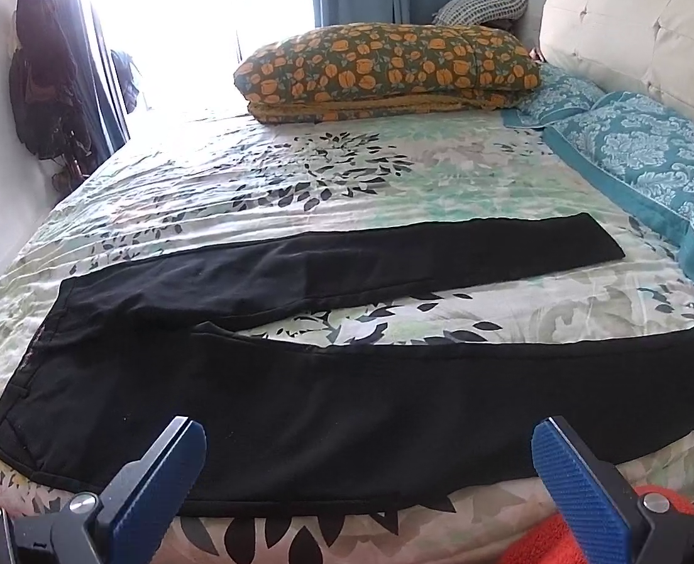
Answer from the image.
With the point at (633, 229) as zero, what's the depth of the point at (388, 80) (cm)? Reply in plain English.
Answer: by 49.8 cm
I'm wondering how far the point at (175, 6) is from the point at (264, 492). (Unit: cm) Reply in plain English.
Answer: About 336.1 cm apart.
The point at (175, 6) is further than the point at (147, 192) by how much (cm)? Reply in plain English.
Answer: Depth difference is 139.0 cm.
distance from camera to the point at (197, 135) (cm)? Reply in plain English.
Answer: The camera is 121.7 cm from the point at (197, 135).
